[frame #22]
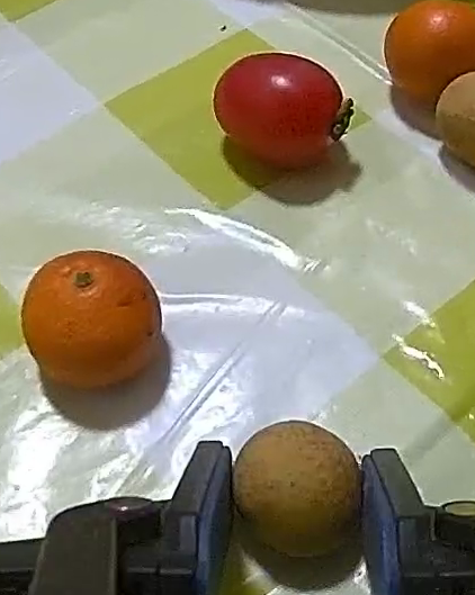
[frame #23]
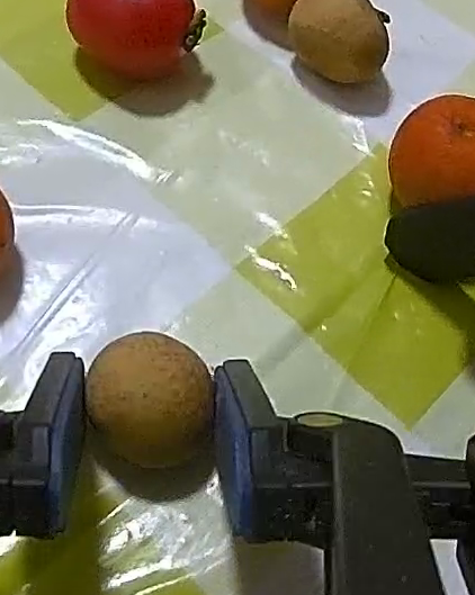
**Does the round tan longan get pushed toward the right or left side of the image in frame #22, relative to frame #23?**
Right

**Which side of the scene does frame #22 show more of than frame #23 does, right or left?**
Left

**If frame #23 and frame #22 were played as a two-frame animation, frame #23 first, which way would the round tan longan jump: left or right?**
Right

